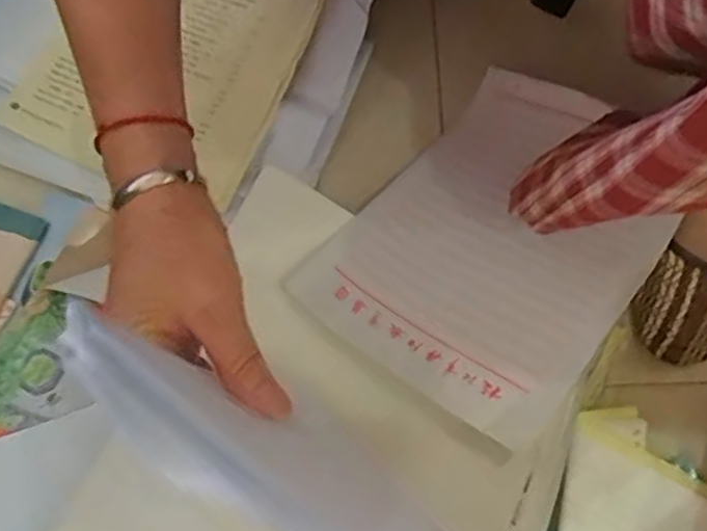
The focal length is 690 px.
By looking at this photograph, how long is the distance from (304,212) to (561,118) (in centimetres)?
20.5

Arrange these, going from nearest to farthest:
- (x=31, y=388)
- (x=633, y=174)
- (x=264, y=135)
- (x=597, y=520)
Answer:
(x=633, y=174) < (x=597, y=520) < (x=31, y=388) < (x=264, y=135)

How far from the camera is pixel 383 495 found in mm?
454

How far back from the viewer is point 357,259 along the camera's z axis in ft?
1.576

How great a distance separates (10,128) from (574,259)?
1.443ft

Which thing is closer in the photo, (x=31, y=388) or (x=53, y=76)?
(x=31, y=388)

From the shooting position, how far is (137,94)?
0.301 metres

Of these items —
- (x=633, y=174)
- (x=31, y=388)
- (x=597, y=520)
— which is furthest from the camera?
(x=31, y=388)

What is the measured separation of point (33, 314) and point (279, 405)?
27.7cm

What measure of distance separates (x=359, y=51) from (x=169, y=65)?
260 mm

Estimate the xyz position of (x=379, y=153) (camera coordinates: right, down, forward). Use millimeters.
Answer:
(21, -91, 558)

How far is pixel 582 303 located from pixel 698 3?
0.231 meters

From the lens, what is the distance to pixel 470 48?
589 millimetres

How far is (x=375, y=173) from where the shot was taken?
55.0 centimetres

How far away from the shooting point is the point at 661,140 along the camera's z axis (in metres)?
0.246

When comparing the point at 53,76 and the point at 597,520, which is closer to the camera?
the point at 597,520

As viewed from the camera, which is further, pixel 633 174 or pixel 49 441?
pixel 49 441

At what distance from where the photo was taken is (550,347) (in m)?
0.429

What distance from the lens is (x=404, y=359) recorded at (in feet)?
1.465

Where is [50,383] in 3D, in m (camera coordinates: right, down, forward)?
(-0.210, 0.082, 0.487)

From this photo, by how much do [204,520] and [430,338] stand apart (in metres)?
0.190

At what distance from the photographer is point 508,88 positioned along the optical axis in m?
0.550

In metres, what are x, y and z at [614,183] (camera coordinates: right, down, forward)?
(0.110, -0.035, 0.288)
